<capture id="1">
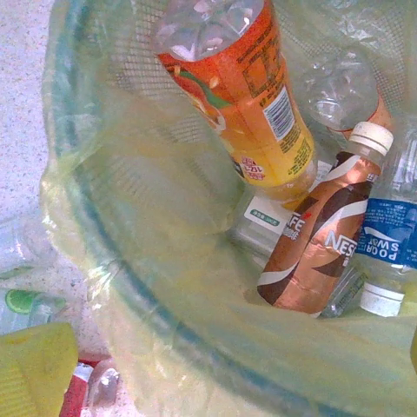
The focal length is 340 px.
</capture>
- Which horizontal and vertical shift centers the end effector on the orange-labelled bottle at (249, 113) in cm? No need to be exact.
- Jog 0 cm right and 4 cm up.
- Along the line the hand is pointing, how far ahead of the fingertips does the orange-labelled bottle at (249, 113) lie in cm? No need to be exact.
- Approx. 12 cm.
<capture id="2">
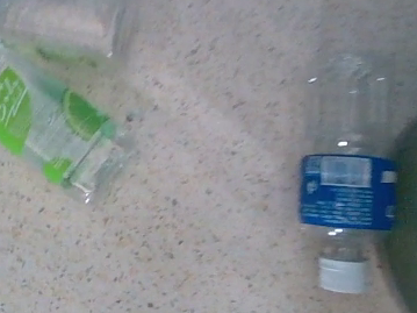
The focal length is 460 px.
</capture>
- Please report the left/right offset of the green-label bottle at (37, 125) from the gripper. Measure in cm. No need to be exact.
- 10 cm left to line up with the green-label bottle at (37, 125).
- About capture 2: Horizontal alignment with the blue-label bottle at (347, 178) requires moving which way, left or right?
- right
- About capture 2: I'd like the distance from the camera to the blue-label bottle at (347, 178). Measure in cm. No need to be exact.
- About 29 cm.
